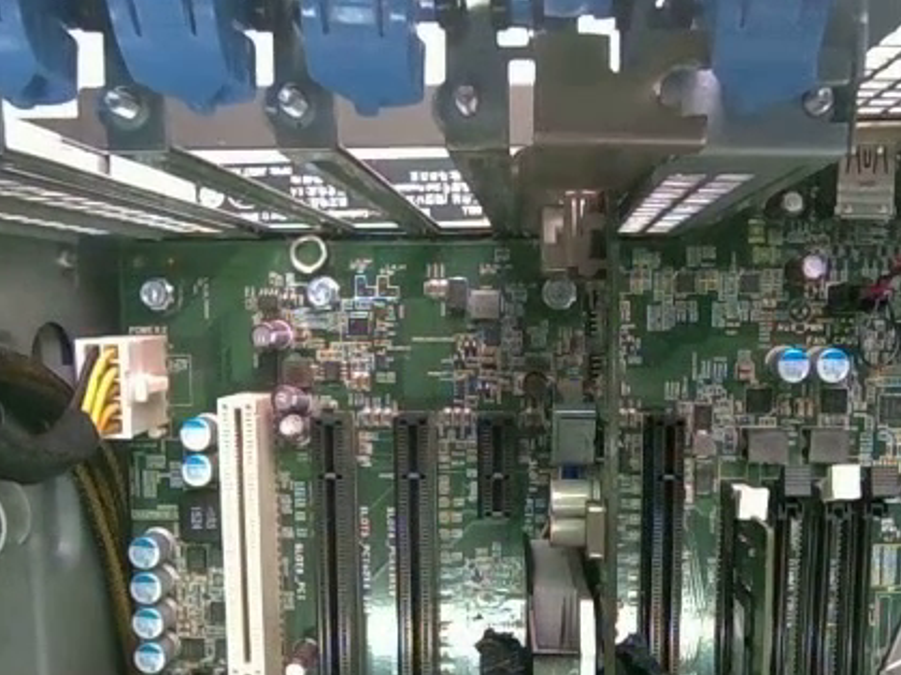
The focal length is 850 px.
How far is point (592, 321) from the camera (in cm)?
20.9
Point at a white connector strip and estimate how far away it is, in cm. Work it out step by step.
Pixel: (241, 557)
Opposite edges: (222, 570), (280, 567)
Apparent size = sqrt((280 - 222)**2 + (570 - 567)**2) = 58 px
Actual size ~ 1.4 cm
Depth = focal length * actual size / apparent size = 850 * 1.4 / 58 = 20.5 cm
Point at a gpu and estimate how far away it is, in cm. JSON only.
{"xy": [560, 656], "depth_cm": 13.4}
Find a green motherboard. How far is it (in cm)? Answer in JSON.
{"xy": [465, 310], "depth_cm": 20.9}
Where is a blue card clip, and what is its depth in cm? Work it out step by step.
Pixel: (358, 41)
Opposite edges: (304, 51), (418, 39)
Apparent size = sqrt((418 - 304)**2 + (51 - 39)**2) = 115 px
Actual size ~ 1.2 cm
Depth = focal length * actual size / apparent size = 850 * 1.2 / 115 = 8.9 cm
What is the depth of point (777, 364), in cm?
20.4
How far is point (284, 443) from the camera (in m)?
0.212
